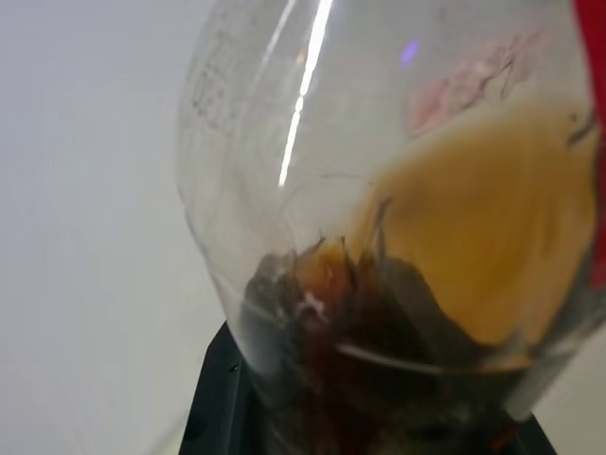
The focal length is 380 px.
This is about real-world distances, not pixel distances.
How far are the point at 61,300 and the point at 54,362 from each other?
8.6cm

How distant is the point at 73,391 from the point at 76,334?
0.263ft

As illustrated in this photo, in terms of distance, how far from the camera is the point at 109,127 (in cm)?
49.4

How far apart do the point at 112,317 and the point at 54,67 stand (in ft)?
1.096

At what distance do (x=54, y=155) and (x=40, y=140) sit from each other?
0.95 inches

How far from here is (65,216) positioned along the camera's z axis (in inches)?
19.12

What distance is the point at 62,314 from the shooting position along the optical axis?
49.4 cm

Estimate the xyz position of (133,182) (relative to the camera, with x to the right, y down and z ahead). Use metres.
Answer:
(-0.230, -0.066, 0.509)

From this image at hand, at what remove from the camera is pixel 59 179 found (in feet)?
1.575

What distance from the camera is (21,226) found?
0.472 meters

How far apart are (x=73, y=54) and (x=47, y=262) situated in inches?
10.67

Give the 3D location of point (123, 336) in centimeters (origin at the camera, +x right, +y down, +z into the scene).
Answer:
(-24.9, 14.8, 51.9)

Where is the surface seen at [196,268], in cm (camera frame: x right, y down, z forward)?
(-15.2, 5.4, 53.9)

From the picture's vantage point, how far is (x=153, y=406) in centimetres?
54.0

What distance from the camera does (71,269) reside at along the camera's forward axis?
493mm

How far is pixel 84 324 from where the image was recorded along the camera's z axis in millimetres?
503

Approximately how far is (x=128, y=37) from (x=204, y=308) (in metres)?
0.387

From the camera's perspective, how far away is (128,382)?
1.728 ft
